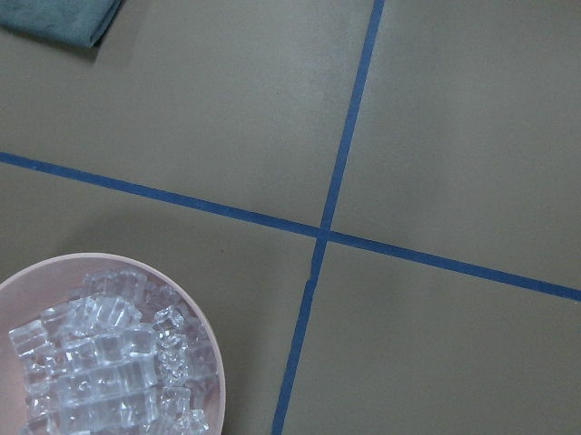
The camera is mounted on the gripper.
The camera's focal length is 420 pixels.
The camera depth at pixel <109, 198> is 40.7 centimeters.
distance from pixel <242, 376> to pixel <83, 387> is roughly 13.2 centimeters
Of pixel <268, 94> and pixel <83, 387>, the shallower in depth is pixel <83, 387>.
Looking through the camera, pixel <242, 376> is about 38.5 centimeters away.
From where the picture was taken, pixel <266, 291> is about 39.4 centimeters away.
